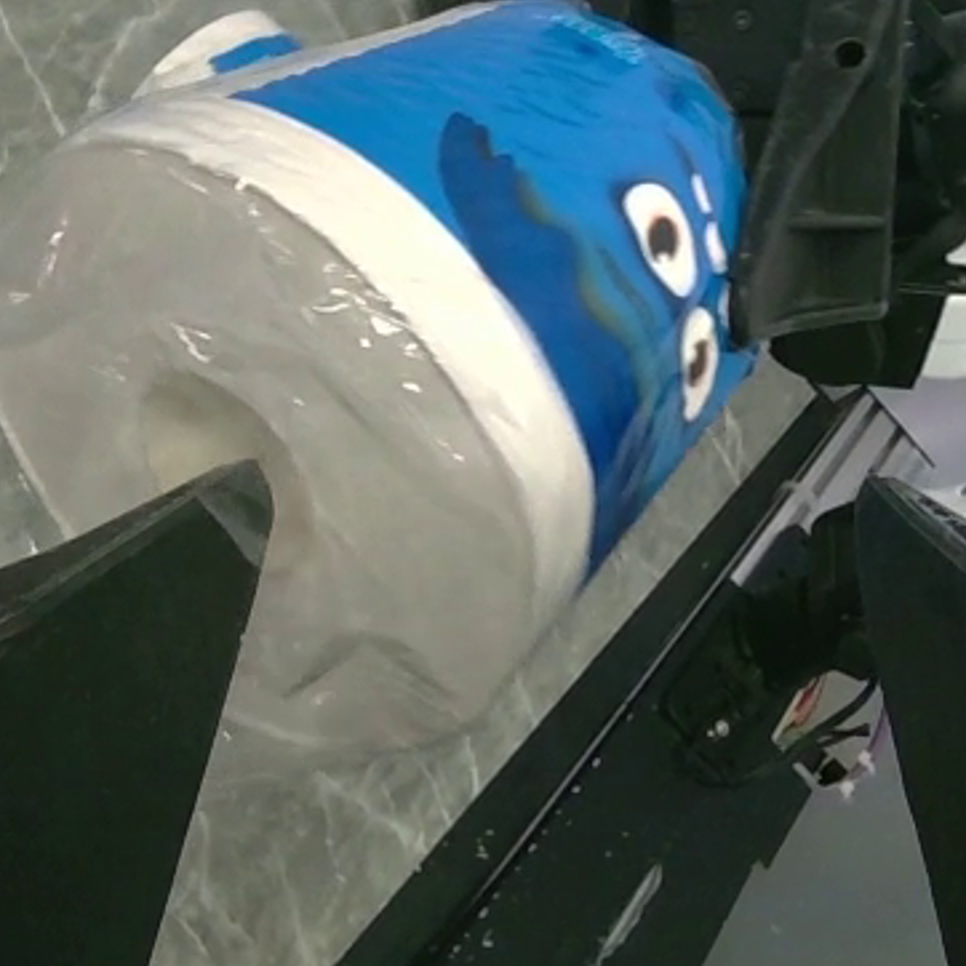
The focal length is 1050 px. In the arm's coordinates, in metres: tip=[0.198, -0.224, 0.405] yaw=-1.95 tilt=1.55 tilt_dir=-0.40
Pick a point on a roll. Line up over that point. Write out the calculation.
Roll: at (414, 337)
Where the gripper would land: (555, 493)
Error right in the picture ~ -0.029 m
Error up in the picture ~ 0.005 m
Picture right, in the arm's axes = (cos(yaw), sin(yaw)) = (cos(-1.95), sin(-1.95)) = (-0.370, -0.929)
Picture up, in the arm's axes = (-sin(yaw), cos(yaw)) = (0.929, -0.370)
Move = error right * picture right + error up * picture up = -0.029 * (-0.370, -0.929) + 0.005 * (0.929, -0.370) = (0.015, 0.025) m
New position = tip + move = (0.198, -0.224) + (0.015, 0.025) = (0.213, -0.199) m
Length of the move = sqrt(0.015**2 + 0.025**2) = 0.029 m
Lined up to begin with (within 0.02 m)? 0.029 >= 0.02, so no
